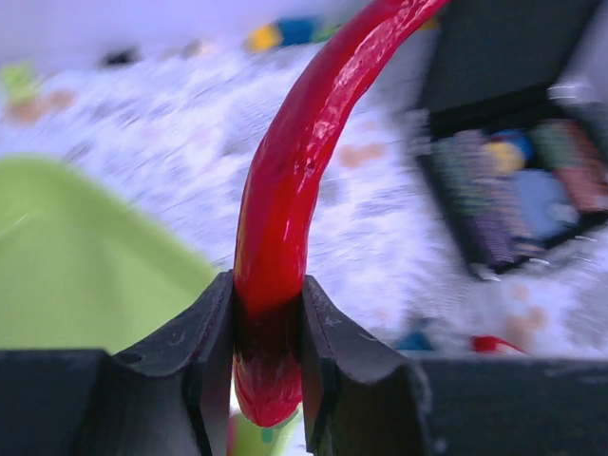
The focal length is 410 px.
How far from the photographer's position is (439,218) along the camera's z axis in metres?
0.559

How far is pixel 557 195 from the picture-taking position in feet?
1.981

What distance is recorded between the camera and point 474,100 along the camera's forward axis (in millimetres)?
582

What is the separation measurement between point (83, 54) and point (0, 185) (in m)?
0.203

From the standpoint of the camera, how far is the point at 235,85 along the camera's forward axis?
1.705 feet

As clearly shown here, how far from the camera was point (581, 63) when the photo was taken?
0.775m

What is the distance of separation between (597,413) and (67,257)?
44.4cm

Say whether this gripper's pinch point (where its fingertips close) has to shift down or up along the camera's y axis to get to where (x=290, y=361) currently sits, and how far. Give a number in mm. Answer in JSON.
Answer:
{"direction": "down", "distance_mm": 22}

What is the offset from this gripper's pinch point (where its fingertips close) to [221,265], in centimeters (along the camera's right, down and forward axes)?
(-7.7, 2.1, 29.5)

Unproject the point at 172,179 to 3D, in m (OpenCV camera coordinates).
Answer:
(-0.150, -0.056, 0.455)

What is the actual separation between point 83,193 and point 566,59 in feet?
2.247

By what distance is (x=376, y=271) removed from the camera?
0.505 m

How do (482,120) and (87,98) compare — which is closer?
(87,98)

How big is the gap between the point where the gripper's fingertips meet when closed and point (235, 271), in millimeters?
28

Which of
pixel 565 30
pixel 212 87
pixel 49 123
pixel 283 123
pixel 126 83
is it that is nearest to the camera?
pixel 283 123

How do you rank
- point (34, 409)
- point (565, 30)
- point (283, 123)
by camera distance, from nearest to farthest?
point (34, 409) < point (283, 123) < point (565, 30)

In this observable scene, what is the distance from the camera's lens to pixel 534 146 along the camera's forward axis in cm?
62.4

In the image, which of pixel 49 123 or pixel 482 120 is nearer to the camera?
pixel 49 123

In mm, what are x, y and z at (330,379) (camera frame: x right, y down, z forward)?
(4, 26, 71)

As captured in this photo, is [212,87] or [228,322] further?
[212,87]

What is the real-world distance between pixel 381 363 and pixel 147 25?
0.506 metres

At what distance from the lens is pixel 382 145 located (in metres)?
0.566

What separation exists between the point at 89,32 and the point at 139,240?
24.2cm

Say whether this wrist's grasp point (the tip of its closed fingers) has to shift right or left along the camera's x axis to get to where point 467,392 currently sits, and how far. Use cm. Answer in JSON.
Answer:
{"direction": "right", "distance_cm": 2.7}

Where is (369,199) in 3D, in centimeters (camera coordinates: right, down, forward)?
(8.2, -3.7, 53.2)

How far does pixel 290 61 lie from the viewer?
0.559 m

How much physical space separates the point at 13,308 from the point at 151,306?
0.127 meters
